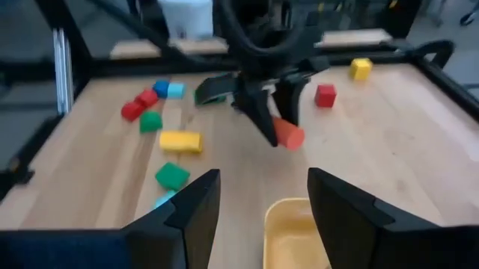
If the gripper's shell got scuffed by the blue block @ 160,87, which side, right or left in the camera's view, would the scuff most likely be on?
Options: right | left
left
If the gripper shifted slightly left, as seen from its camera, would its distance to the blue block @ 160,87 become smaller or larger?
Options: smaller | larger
smaller
